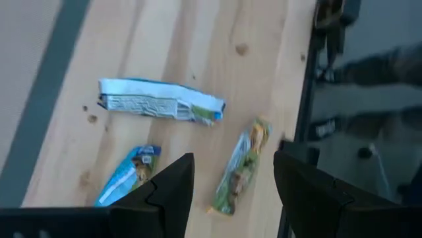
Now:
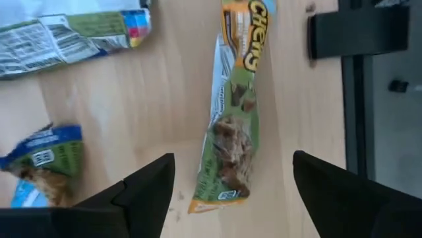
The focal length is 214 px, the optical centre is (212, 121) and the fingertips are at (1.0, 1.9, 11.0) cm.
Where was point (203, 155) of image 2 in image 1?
[222, 184]
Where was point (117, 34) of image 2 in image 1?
[208, 118]
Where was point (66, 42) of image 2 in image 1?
[181, 111]
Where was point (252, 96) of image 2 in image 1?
[255, 165]
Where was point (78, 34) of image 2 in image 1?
[190, 110]
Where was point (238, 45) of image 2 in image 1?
[255, 142]
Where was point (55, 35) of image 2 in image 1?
[178, 106]
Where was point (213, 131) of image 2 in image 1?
[230, 174]
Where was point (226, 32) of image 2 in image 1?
[251, 135]
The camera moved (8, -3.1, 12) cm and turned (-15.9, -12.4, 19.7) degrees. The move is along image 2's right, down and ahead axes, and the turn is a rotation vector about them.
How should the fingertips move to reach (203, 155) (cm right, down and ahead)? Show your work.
Match in image 1: (222, 184)
Lens distortion: small
Without the rotation = (222, 184) rotated by (15.9, 12.4, -19.7) degrees = (279, 110)
Shift in x = 279 - 203 = 76 px
Pixels from centre = 279 - 212 = 67 px
Depth = (focal length * move right - pixels from centre * move ahead) / shift = (214 * 8 - 67 * 12) / 76 = (1712 - 804) / 76 = 908 / 76 = 11.9 cm
Right of the camera = (x - centre x) * depth / focal length = (203 - 212) * 11.9 / 214 = -0.5 cm
Down from the camera = (y - centre y) * depth / focal length = (155 - 121) * 11.9 / 214 = 1.9 cm
Offset = (right, down, depth) - fingertips = (-0.5, 1.9, 11.9) - (1.0, 1.9, 11.0) = (-1.5, 0.0, 0.9) cm
Between the fingers? maybe
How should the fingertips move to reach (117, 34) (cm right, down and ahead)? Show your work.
Match in image 1: (208, 118)
Lens distortion: small
Without the rotation = (208, 118) rotated by (15.9, 12.4, -19.7) degrees = (244, 50)
Shift in x = 244 - 117 = 127 px
Pixels from centre = 244 - 212 = 32 px
Depth = (focal length * move right - pixels from centre * move ahead) / shift = (214 * 8 - 32 * 12) / 127 = (1712 - 384) / 127 = 1328 / 127 = 10.5 cm
Right of the camera = (x - centre x) * depth / focal length = (117 - 212) * 10.5 / 214 = -4.7 cm
Down from the camera = (y - centre y) * depth / focal length = (34 - 121) * 10.5 / 214 = -4.3 cm
Offset = (right, down, depth) - fingertips = (-4.7, -4.3, 10.5) - (1.0, 1.9, 11.0) = (-5.7, -6.2, -0.5) cm
Between the fingers? no
